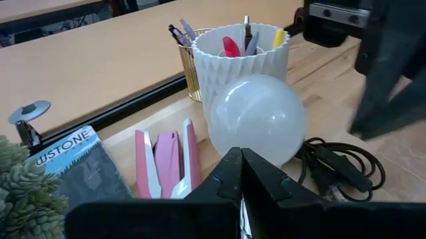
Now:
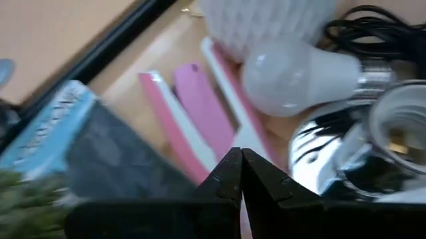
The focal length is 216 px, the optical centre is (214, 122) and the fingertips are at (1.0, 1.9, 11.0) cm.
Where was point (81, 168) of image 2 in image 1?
[68, 186]
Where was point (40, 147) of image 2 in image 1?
[43, 165]
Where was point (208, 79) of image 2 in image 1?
[178, 145]
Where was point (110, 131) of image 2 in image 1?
[99, 165]
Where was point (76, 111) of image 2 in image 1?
[81, 146]
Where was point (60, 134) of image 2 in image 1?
[62, 159]
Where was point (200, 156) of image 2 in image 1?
[153, 191]
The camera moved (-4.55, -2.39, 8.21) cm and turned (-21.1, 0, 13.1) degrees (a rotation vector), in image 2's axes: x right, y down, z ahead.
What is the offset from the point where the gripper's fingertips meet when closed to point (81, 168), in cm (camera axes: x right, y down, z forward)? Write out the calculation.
Same point in image 1: (68, 186)
Lens distortion: small
With the camera's turn undone = (68, 186) rotated by (21.1, 0, -13.1) degrees = (86, 135)
Parallax in y = 135 - 168 = -33 px
Pixels from centre = 135 - 122 = 13 px
Depth = (focal length · move down - pixels from centre · move ahead) / parallax = (216 · (-2.39) - 13 · 8.21) / (-33) = (-516.24 - 106.73) / (-33) = -622.97 / (-33) = 18.9 cm
Right of the camera ≈ -11.8 cm
Down from the camera ≈ 4.2 cm
From the fingertips = (right, down, depth) - fingertips = (-11.8, 4.2, 18.9) - (1.0, 1.9, 11.0) = (-12.8, 2.3, 7.9) cm
Between the fingers? no
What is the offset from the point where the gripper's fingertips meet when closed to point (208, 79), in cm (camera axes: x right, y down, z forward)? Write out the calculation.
Same point in image 1: (178, 145)
Lens distortion: small
With the camera's turn undone = (178, 145) rotated by (21.1, 0, -13.1) degrees = (174, 73)
Parallax in x = 174 - 208 = -34 px
Pixels from centre = 174 - 214 = -40 px
Depth = (focal length · move right - pixels from centre · move ahead) / parallax = (216 · (-4.55) - (-40) · 8.21) / (-34) = (-982.8 - (-328.4)) / (-34) = -654.4 / (-34) = 19.2 cm
Right of the camera = (x - centre x) · depth / focal length = (208 - 214) · 19.2 / 216 = -0.5 cm
Down from the camera = (y - centre y) · depth / focal length = (79 - 122) · 19.2 / 216 = -3.8 cm
From the fingertips = (right, down, depth) - fingertips = (-0.5, -3.8, 19.2) - (1.0, 1.9, 11.0) = (-1.5, -5.7, 8.2) cm
Between the fingers? no
